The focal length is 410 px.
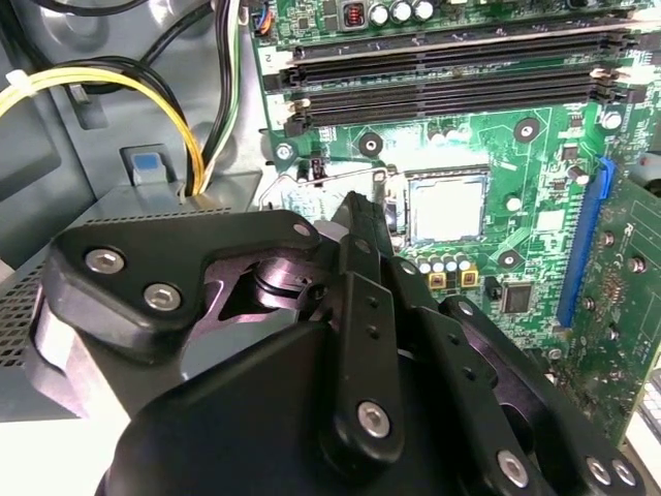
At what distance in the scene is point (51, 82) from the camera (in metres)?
0.13

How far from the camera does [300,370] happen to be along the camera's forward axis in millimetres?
76

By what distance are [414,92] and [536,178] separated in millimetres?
80

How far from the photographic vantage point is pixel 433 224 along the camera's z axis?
0.22m

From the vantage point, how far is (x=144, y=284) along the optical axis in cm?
7.1

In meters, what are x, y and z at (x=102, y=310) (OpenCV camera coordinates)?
(-0.037, 0.010, 0.066)

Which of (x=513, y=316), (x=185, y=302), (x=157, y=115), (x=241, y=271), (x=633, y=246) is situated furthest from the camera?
(x=513, y=316)

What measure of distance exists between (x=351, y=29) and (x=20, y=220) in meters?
0.17

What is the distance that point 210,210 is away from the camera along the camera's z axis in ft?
0.62

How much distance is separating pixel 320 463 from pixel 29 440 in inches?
3.34

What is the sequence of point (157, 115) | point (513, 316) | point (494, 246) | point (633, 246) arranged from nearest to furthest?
point (633, 246)
point (157, 115)
point (494, 246)
point (513, 316)

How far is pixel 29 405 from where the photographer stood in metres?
0.10

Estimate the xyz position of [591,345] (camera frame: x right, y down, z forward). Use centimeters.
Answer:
(14.4, 5.5, 22.2)

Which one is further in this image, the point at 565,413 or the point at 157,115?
the point at 157,115

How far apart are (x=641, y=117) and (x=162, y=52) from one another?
229 mm

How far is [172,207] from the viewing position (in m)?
0.20

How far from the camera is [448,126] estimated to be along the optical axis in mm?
197

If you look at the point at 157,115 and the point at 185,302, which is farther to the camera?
the point at 157,115

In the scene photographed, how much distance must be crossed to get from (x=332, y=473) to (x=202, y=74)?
190 millimetres

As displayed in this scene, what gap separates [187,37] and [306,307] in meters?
0.15

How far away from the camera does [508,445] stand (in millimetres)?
70

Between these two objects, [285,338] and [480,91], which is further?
[480,91]

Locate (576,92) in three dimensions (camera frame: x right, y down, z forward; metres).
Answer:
(0.111, -0.069, 0.182)
